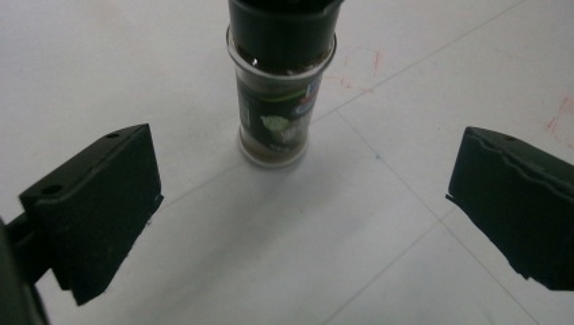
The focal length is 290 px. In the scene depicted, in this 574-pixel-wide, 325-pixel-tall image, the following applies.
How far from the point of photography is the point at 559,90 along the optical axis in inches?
8.69

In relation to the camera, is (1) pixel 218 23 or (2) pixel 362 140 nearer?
(2) pixel 362 140

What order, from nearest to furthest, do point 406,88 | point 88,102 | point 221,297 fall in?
point 221,297 < point 88,102 < point 406,88

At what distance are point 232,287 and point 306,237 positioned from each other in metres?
0.044

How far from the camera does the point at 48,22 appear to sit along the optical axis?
212 millimetres

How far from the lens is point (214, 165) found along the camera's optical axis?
0.559ft

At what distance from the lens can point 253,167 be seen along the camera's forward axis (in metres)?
0.172

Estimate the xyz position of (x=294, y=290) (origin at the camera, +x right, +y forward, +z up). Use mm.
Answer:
(3, 142, -62)

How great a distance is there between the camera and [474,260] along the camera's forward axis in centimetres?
15.6

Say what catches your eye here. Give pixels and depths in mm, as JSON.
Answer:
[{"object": "jar", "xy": [279, 107], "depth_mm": 122}]

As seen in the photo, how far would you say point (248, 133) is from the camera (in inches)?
5.93

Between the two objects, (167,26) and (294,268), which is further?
(167,26)

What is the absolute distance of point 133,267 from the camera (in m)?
0.141

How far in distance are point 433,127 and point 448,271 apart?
9.2 centimetres

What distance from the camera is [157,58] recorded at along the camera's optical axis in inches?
8.09

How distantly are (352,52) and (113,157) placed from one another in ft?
0.648

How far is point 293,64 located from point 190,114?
104 millimetres

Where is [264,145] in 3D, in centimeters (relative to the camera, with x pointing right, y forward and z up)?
(-1.2, 15.1, 0.9)
